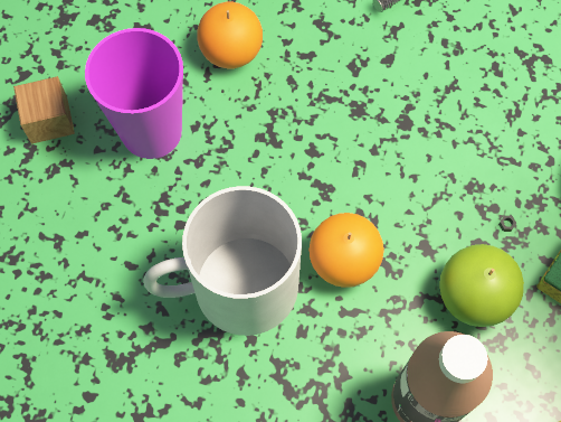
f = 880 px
**What depth would a depth sensor at the camera report for the point at (463, 309)? I need it in millimetres. Roughly is fine. Reply in plain English.**
711 millimeters, roughly.

**Is the point at (132, 408) set back farther from the camera than the point at (187, 39)?**
nope

**what is distance of the mug at (238, 261) to the camera
I need it in millimetres. Roughly is fine. Reply in plain English.**
769 millimeters or so.

**What's the depth to the point at (161, 143)? I need it in millimetres. Roughly is fine. Reply in plain English.**
Close to 781 millimeters.

**Along the viewing direction, how far away is the point at (107, 88)? I need it in millimetres. Roughly is fine. Reply in plain English.**
I'd say 765 millimeters.

**Can you tell how far the point at (219, 10) is from the camera? I need it in millimetres. Roughly is fine. Reply in plain English.**
Roughly 805 millimeters from the viewpoint.

